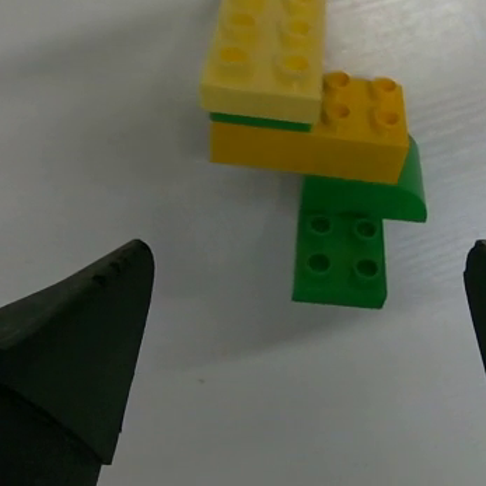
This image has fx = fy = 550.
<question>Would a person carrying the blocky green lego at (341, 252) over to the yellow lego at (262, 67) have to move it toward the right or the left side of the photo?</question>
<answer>left</answer>
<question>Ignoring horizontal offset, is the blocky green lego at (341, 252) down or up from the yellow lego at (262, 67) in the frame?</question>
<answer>down</answer>
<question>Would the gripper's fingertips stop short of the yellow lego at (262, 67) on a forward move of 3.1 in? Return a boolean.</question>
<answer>false</answer>
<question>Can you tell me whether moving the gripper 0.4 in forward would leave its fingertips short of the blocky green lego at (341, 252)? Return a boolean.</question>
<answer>true</answer>
